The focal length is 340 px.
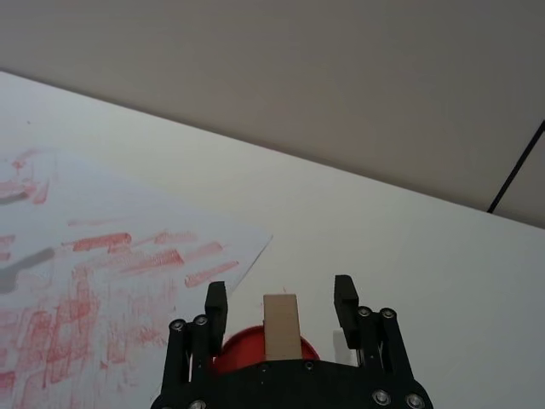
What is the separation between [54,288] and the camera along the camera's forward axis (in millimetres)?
232

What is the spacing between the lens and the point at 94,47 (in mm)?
413

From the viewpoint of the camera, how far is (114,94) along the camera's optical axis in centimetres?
44.6

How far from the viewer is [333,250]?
278 millimetres

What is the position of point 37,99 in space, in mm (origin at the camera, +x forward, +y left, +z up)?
(448, 313, 142)

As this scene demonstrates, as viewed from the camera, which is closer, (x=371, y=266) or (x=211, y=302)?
(x=211, y=302)

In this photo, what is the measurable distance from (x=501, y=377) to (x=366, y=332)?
12.7 cm

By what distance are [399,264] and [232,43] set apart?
0.259 m

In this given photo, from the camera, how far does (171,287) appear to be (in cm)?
23.9

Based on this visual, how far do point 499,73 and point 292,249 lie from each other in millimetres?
206

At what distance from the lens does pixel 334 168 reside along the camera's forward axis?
0.360 m

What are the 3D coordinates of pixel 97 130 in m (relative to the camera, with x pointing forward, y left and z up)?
(0.398, 0.207, 0.088)

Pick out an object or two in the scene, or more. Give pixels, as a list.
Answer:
- stamp (281, 325)

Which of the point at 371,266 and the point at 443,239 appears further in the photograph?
the point at 443,239

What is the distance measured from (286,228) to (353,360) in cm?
12.1

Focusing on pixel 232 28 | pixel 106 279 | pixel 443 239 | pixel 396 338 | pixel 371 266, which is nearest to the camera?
pixel 396 338

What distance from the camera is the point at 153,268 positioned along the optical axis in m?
0.250

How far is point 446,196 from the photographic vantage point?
329 millimetres
